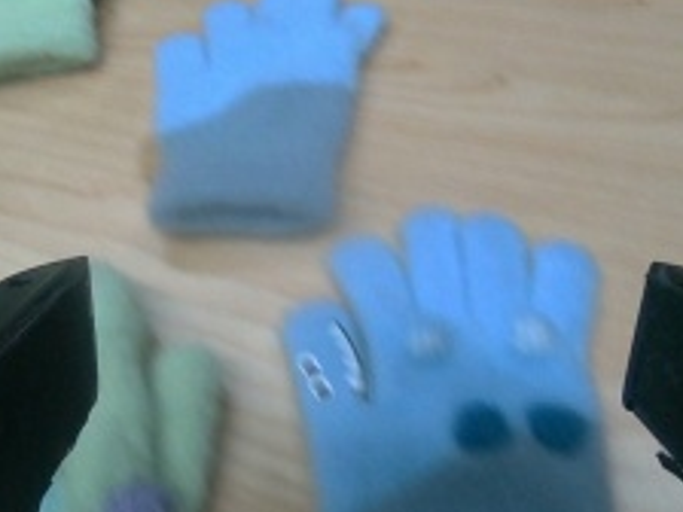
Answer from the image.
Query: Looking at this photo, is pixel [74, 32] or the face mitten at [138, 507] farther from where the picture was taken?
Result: pixel [74, 32]
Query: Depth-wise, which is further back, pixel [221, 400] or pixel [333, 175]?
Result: pixel [333, 175]
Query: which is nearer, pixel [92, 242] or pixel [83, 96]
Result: pixel [92, 242]
